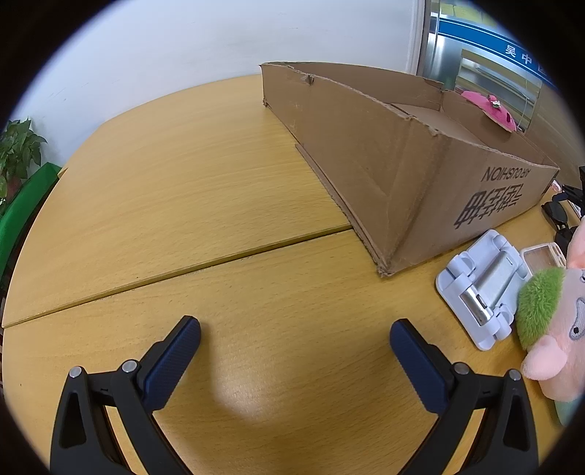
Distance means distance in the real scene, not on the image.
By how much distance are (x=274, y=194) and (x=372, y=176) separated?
94 mm

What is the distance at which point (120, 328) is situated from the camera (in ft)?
0.378

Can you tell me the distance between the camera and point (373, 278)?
0.461 feet

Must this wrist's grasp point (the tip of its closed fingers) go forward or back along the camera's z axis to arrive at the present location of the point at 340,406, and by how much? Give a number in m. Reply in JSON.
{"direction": "back", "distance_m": 0.035}

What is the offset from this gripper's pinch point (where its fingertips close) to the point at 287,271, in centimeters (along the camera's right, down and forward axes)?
(-0.5, -2.3, 1.4)

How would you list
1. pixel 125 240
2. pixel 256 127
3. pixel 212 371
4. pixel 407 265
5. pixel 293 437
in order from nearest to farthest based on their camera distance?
pixel 293 437
pixel 212 371
pixel 407 265
pixel 125 240
pixel 256 127

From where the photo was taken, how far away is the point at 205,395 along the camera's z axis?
0.320ft

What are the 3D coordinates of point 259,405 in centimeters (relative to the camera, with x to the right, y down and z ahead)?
(-1.9, 8.0, 9.6)

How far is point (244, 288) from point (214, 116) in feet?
1.106

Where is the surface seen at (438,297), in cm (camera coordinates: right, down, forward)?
(9.9, 3.1, 13.1)

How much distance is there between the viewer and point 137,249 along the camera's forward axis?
15.4 cm

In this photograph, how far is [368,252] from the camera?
6.01 inches

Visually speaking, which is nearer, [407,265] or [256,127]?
[407,265]

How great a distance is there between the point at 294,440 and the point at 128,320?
13.0 centimetres

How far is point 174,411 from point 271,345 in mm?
72

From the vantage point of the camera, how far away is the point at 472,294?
0.105m

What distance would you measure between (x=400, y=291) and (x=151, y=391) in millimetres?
146

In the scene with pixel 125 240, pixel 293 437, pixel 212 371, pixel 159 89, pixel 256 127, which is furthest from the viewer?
pixel 159 89

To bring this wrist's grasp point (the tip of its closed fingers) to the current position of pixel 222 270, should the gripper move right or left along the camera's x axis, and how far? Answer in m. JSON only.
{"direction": "left", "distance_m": 0.049}

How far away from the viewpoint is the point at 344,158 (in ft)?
0.473

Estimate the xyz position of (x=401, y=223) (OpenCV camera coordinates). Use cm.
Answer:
(5.4, -1.5, 10.4)

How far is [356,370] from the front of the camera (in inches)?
4.22

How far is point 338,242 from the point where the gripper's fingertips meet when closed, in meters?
0.059

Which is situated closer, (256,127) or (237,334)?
(237,334)

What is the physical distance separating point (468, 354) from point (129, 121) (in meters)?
0.745

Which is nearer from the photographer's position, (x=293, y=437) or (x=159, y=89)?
(x=293, y=437)

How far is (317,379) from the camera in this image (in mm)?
105
